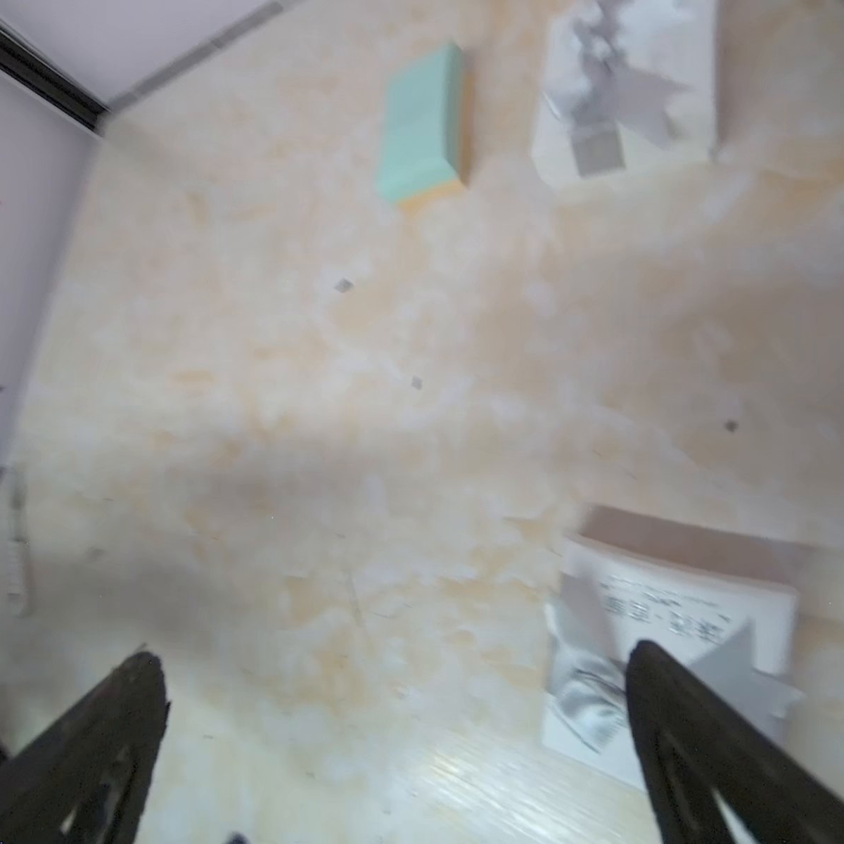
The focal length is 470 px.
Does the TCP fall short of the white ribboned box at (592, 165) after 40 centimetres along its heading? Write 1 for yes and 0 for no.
0
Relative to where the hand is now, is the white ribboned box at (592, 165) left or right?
Right.
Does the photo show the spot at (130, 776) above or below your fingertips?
Below.
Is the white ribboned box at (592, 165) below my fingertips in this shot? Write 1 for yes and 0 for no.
0.
